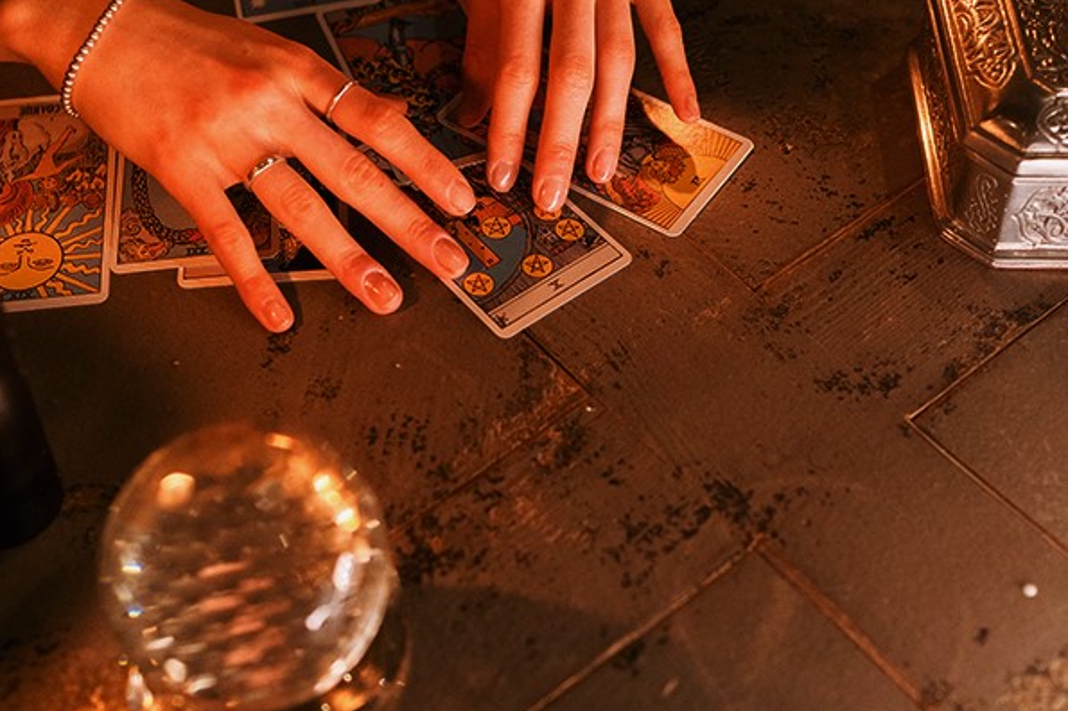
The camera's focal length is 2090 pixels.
Q: Distance, the spread of tarot cards located at 386,49 to the silver bracelet located at 96,38, in inches?
A: 5.6 inches.
Q: Please tell me the depth of the tarot card located at 35,201 as seen from the camera. Measure in inches.
A: 37.0 inches.
Q: Quick one: is the card with star illustration located at 525,254 under 6 inches wide? Reply YES or NO.
A: YES.
Q: how far away is the silver bracelet located at 96,38 from the camera in this shot
Measure in inches.
A: 37.1 inches.
